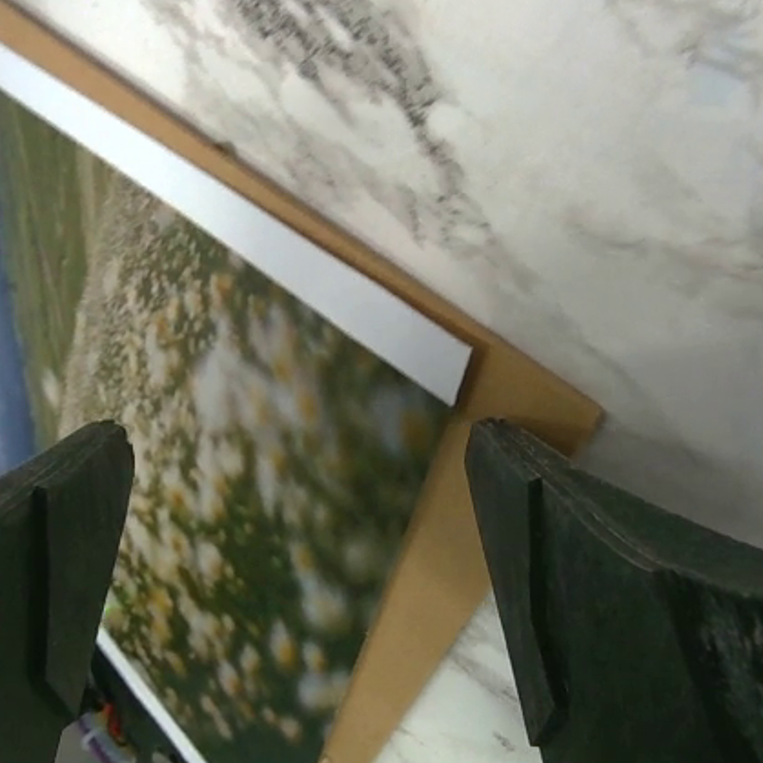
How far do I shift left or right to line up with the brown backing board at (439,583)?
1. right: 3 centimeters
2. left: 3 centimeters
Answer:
1.
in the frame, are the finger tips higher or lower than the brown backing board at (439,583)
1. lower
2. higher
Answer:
2.
